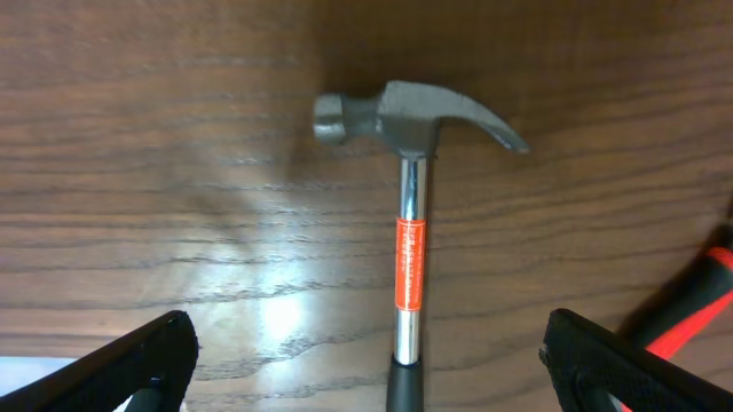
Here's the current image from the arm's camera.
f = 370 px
Is the spot at column 245, row 255 or the spot at column 389, row 61 the nearer one?
A. the spot at column 389, row 61
B. the spot at column 245, row 255
A. the spot at column 389, row 61
Is the spot at column 39, row 20 farther from the camera than the spot at column 599, row 341?
A. No
B. Yes
B. Yes
What is the true 3D distance from the spot at column 622, row 129 to the spot at column 39, row 20?
A. 20 centimetres
B. 11 centimetres
A. 20 centimetres
What's the depth of the spot at column 60, row 80 in this frame?
A. 6 centimetres
B. 9 centimetres
C. 12 centimetres
C. 12 centimetres
Give the depth of the spot at column 515, row 94 relative to the camera.
A. 19 centimetres
B. 12 centimetres
B. 12 centimetres
i need the depth for the spot at column 622, row 129
A. 6 centimetres
B. 13 centimetres
B. 13 centimetres
need distance the spot at column 245, row 255 to the spot at column 60, row 80
A. 13 centimetres
B. 19 centimetres
C. 9 centimetres
D. 6 centimetres
C. 9 centimetres
